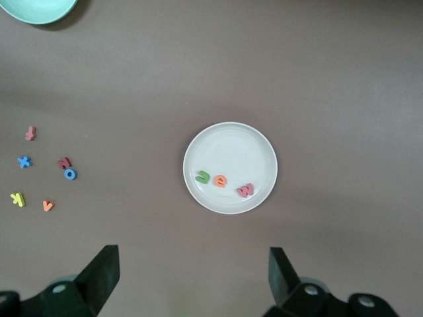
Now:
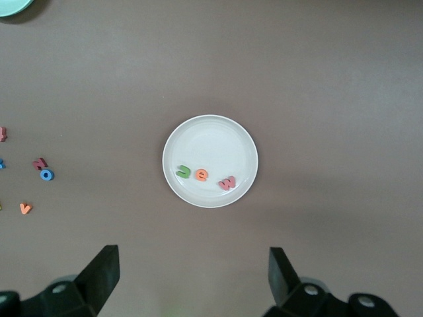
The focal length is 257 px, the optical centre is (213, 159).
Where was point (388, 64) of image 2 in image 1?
[412, 78]
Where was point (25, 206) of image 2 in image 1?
[47, 203]
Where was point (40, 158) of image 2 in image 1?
[65, 158]
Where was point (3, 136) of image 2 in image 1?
[33, 135]
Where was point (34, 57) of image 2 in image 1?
[67, 62]
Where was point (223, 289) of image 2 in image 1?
[236, 298]
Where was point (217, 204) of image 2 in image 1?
[234, 210]
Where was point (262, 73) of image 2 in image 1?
[284, 84]
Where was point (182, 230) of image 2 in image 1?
[198, 235]
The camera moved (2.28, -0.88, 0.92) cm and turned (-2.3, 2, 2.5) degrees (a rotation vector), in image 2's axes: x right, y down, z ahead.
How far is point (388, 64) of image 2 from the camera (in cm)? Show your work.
In image 1: (412, 78)
Lens distortion: small
With the camera's turn undone = (412, 78) rotated by (2.3, -2, -2.5) degrees = (397, 60)
Disparity in x = 397 - 388 = 9 px, too small to triangulate
Depth by eye ≈ 50.4 cm
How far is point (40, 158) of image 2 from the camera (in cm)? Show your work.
In image 1: (65, 158)
Lens distortion: small
With the camera's turn undone = (65, 158) rotated by (2.3, -2, -2.5) degrees = (53, 154)
Disparity in x = 53 - 40 = 13 px
Pixels from centre = 53 - 213 = -160 px
Depth = (focal length · move right - pixels from centre · move ahead) / disparity = (257 · 2.28 - (-160) · 0.92) / 13 = (585.96 - (-147.2)) / 13 = 733.16 / 13 = 56.4 cm
